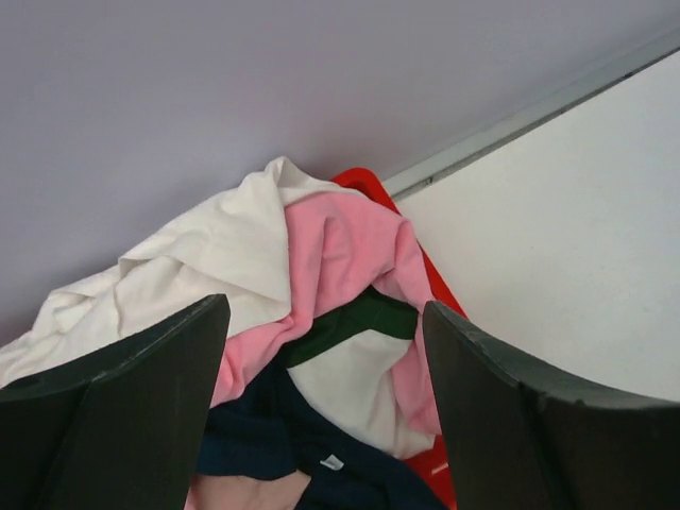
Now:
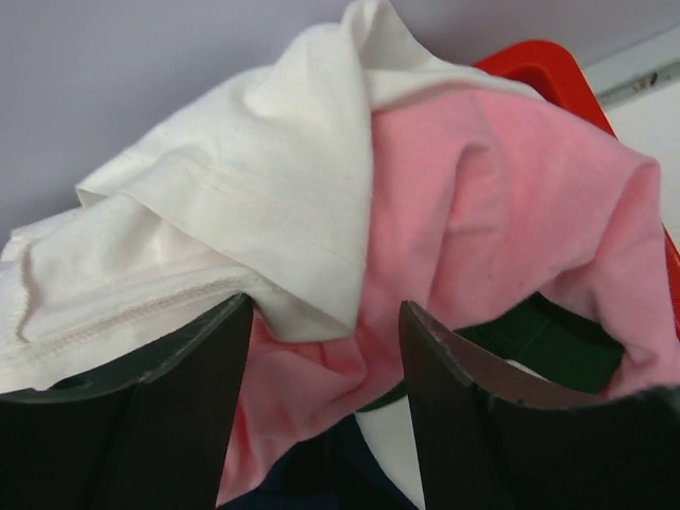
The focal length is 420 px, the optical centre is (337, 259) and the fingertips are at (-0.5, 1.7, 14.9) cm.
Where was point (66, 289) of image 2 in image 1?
[135, 309]
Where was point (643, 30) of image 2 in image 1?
[418, 157]
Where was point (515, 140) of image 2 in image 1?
[350, 215]
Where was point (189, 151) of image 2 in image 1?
[196, 233]
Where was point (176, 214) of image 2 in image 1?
[195, 263]
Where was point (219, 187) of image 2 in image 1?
[214, 249]
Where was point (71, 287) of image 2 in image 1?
[138, 307]
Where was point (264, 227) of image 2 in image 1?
[239, 265]
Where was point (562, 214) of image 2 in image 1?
[375, 246]
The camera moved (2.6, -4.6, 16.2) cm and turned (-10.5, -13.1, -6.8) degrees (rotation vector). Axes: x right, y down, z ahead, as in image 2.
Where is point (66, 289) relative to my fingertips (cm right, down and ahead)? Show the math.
Same point in image 1: (135, 309)
Lens distortion: small
With the camera's turn undone = (135, 309) rotated by (10.5, 13.1, 6.8) degrees = (244, 214)
Parallax in x = 244 - 66 = 178 px
Pixels from centre = 244 - 337 = -93 px
Depth = (focal length × move right - pixels from centre × move ahead) / parallax = (420 × 2.6 - (-93) × 16.2) / 178 = (1092 - (-1506.6)) / 178 = 2598.6 / 178 = 14.6 cm
Right of the camera ≈ -9.6 cm
Down from the camera ≈ 1.0 cm
Offset = (right, down, depth) - fingertips = (-9.6, 1.0, 14.6) - (-0.5, 1.7, 14.9) = (-9.1, -0.7, -0.3) cm
Would the fingertips close on that exact spot? no
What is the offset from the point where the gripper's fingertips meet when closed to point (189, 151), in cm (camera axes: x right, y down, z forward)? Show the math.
Same point in image 1: (196, 233)
Lens distortion: small
With the camera's turn undone = (196, 233) rotated by (10.5, 13.1, 6.8) degrees = (303, 146)
Parallax in x = 303 - 189 = 114 px
Pixels from centre = 303 - 337 = -34 px
Depth = (focal length × move right - pixels from centre × move ahead) / parallax = (420 × 2.6 - (-34) × 16.2) / 114 = (1092 - (-550.8)) / 114 = 1642.8 / 114 = 14.4 cm
Right of the camera = (x - centre x) × depth / focal length = (189 - 337) × 14.4 / 420 = -5.1 cm
Down from the camera = (y - centre y) × depth / focal length = (151 - 259) × 14.4 / 420 = -3.7 cm
Offset = (right, down, depth) - fingertips = (-5.1, -3.7, 14.4) - (-0.5, 1.7, 14.9) = (-4.6, -5.4, -0.5) cm
Would the fingertips close on that exact spot? no
